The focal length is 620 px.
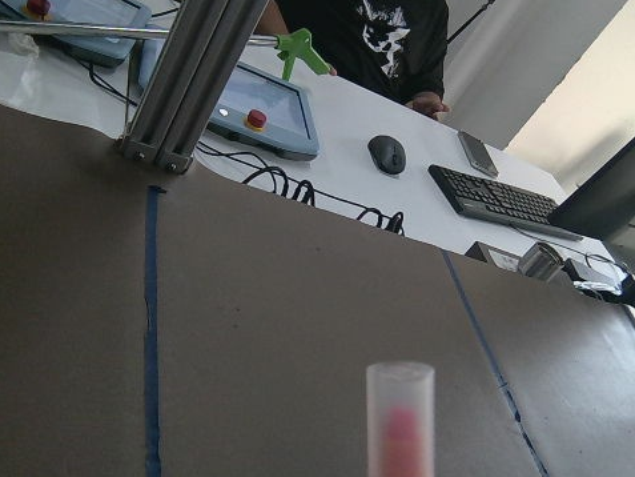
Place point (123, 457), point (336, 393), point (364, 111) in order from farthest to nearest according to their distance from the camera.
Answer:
1. point (364, 111)
2. point (336, 393)
3. point (123, 457)

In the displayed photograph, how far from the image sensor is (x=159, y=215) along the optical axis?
0.60 meters

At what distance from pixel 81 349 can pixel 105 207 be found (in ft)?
0.53

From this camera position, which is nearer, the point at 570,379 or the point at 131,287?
the point at 131,287

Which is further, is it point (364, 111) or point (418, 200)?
point (364, 111)

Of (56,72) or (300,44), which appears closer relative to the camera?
(56,72)

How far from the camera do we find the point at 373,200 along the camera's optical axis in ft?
3.51

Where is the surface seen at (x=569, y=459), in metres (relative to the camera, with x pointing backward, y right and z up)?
(-0.645, 0.270, -0.237)

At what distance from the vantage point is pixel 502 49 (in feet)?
8.20

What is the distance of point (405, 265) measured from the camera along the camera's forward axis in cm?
76.2

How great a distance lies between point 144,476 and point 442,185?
3.173 feet

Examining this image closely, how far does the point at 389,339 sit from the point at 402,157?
63.4 centimetres

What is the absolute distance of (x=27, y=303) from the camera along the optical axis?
457mm

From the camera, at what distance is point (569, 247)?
1.39 meters

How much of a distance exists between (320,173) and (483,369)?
1.548 ft

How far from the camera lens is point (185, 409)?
456 mm

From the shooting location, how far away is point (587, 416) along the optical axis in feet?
2.38

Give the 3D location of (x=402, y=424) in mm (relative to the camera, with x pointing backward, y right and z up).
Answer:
(-138, 19, -42)

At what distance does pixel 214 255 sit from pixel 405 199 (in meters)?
0.61

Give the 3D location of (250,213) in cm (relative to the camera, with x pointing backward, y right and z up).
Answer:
(-67.5, -7.1, 2.7)

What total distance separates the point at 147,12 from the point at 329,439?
83.5 cm

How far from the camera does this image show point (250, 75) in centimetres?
111.5

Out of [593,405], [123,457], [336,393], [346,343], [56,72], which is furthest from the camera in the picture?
[56,72]
